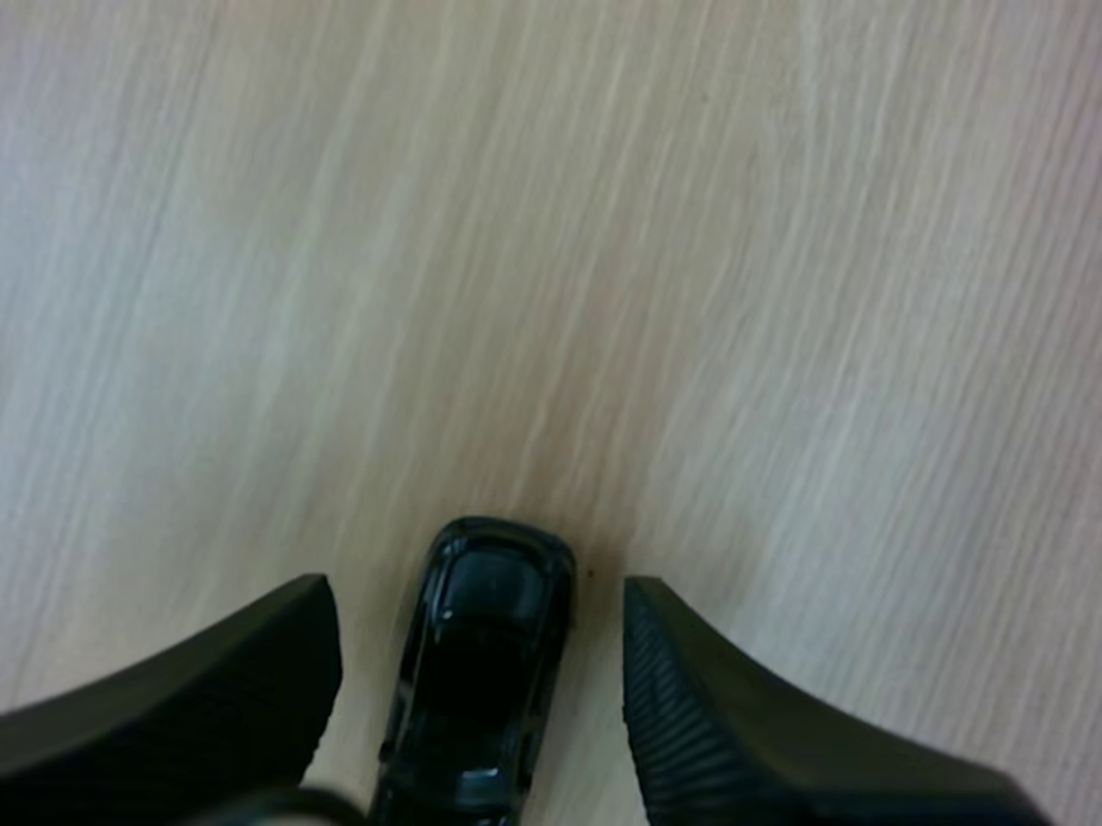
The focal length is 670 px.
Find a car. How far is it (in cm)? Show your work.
Position in the image: (484, 671)
Opposite edges: (402, 663), (549, 699)
Span in the image = sqrt((549 - 402)**2 + (699 - 663)**2) = 151 px
Real span ~ 2.6 cm
Depth = focal length * real span / span in the image = 670 * 2.6 / 151 = 11.5 cm
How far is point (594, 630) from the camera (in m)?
0.133
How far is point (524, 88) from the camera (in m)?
0.127
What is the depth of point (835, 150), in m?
0.127
